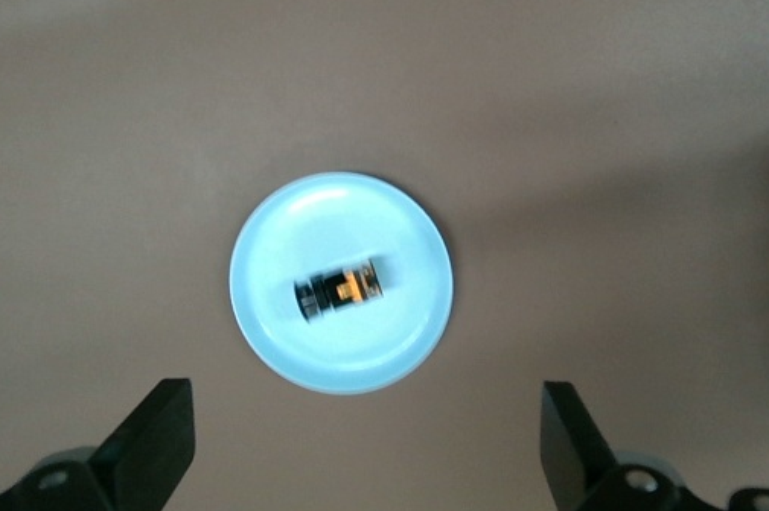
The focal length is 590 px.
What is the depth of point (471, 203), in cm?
49.7
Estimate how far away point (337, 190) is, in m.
0.489
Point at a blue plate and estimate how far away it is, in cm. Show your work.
Position in the image: (325, 222)
Edges: (230, 283), (453, 283)
Apparent size = 453 − 230 = 223 px
Real size ≈ 18.5 cm
Distance = focal length × real size ÷ apparent size = 590 × 18.5 ÷ 223 = 48.9 cm
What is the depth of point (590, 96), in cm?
48.7
